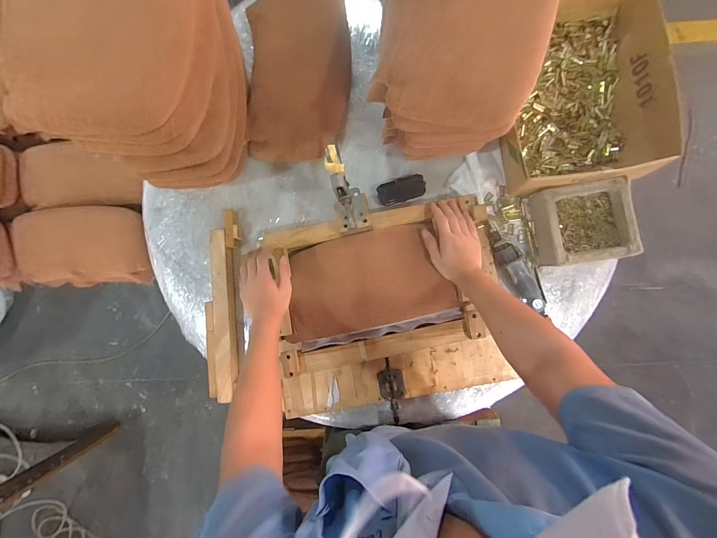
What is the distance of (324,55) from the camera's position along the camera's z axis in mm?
732

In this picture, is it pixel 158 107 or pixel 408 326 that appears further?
pixel 408 326

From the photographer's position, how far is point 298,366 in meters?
0.689

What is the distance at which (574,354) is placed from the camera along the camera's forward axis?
40.1 cm

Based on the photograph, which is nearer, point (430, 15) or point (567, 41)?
point (430, 15)

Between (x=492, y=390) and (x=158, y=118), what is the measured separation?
2.656ft

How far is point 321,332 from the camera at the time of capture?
2.321ft

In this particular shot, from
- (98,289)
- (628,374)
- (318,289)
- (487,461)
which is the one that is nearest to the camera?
(487,461)

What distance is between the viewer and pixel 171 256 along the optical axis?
0.808 meters

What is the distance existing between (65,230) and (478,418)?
170.5 cm

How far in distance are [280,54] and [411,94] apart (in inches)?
19.17

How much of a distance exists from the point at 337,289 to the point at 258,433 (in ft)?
1.043

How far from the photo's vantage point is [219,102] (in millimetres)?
576

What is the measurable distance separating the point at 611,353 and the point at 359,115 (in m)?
1.475

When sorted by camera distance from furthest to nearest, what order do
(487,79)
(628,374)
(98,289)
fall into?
(98,289) > (628,374) > (487,79)

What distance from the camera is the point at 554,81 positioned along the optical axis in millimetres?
704

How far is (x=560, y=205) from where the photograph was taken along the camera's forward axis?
2.232 ft

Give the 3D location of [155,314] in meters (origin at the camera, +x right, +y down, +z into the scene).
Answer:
(-1.076, 0.243, 1.675)

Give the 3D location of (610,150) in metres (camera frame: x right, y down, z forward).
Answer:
(0.556, -0.261, 0.696)

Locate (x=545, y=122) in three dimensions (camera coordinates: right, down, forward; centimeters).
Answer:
(42.3, -33.2, 71.5)

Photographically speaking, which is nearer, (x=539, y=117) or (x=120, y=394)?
(x=539, y=117)

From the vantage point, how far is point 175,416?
1695 mm

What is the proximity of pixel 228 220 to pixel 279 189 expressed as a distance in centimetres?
14.4
